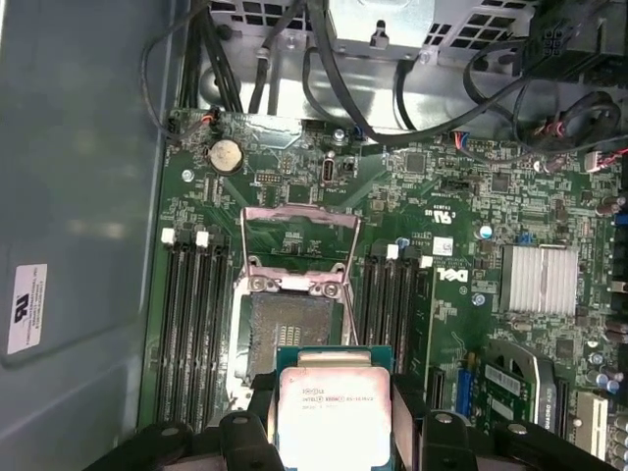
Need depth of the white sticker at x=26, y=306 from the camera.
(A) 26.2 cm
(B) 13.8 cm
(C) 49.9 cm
(B) 13.8 cm
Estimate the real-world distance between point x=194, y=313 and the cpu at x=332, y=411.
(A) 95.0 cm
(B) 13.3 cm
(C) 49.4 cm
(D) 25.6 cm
(B) 13.3 cm
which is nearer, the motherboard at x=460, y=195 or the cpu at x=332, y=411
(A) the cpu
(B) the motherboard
(A) the cpu
